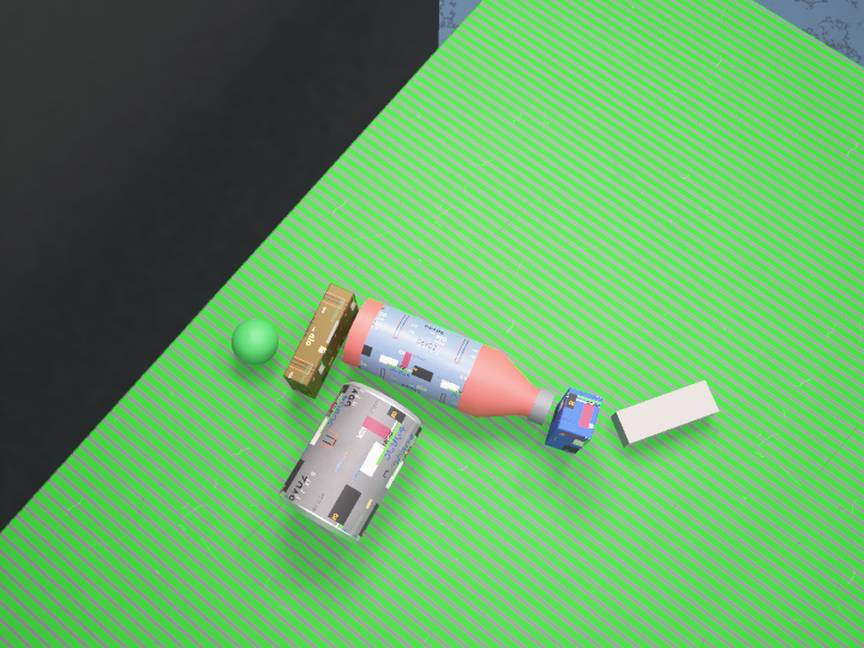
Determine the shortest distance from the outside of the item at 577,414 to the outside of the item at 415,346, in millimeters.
7 mm
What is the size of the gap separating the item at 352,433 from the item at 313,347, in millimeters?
23 mm
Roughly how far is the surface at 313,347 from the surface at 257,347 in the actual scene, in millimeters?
51 mm
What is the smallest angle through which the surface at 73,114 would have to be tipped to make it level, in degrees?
90 degrees
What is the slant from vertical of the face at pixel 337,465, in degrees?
86 degrees
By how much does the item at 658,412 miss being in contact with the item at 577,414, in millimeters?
22 mm
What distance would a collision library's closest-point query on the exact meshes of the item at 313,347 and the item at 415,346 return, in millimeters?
12 mm
